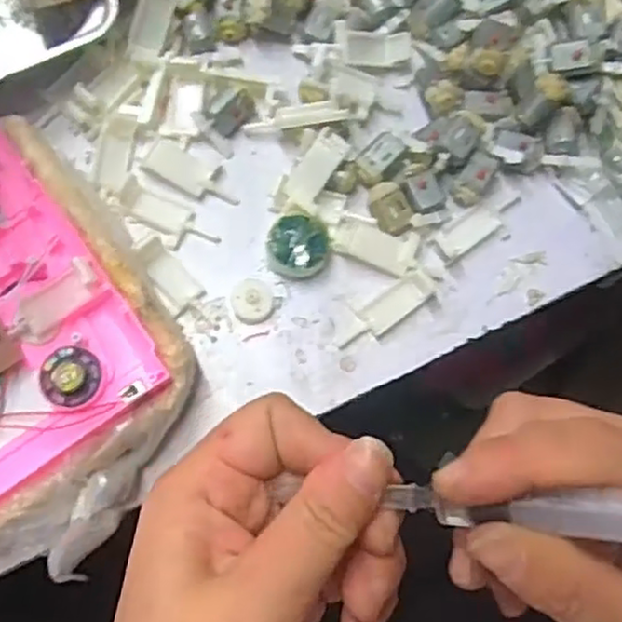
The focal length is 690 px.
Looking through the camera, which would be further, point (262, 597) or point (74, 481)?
point (74, 481)

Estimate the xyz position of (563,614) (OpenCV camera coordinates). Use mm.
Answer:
(67, 80, 184)

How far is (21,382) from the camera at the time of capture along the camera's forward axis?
1.077ft

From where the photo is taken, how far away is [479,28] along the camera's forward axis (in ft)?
1.255

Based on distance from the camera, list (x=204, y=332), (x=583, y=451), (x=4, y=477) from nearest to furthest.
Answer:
(x=583, y=451) < (x=4, y=477) < (x=204, y=332)

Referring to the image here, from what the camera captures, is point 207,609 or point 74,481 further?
point 74,481

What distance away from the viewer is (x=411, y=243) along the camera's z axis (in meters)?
0.371

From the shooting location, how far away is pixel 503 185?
0.391m

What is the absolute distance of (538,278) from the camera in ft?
1.246

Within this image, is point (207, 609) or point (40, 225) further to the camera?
point (40, 225)

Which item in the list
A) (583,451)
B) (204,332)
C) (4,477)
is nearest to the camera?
(583,451)

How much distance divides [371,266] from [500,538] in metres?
0.208

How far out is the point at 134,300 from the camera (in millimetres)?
323

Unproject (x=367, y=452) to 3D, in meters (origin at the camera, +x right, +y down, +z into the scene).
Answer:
(0.016, 0.041, 0.202)

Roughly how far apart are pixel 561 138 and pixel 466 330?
0.117m

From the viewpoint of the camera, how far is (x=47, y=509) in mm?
318

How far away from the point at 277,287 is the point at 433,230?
0.297 ft

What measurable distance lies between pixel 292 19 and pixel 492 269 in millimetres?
182

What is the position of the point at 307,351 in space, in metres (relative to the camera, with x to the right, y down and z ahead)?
(-0.002, 0.021, 0.367)

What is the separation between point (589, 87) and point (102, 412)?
0.310 metres

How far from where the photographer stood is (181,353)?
1.083 feet

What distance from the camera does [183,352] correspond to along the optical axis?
0.331 meters
